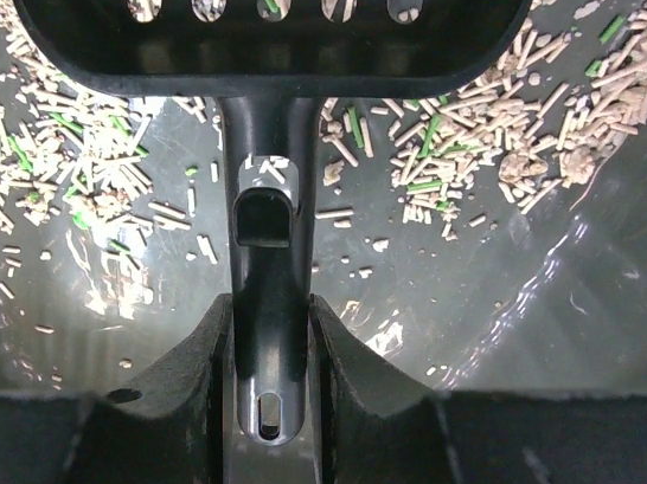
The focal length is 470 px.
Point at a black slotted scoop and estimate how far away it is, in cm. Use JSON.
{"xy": [269, 72], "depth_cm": 9.6}
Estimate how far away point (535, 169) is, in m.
0.148
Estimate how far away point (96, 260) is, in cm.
18.9
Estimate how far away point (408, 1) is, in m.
0.122
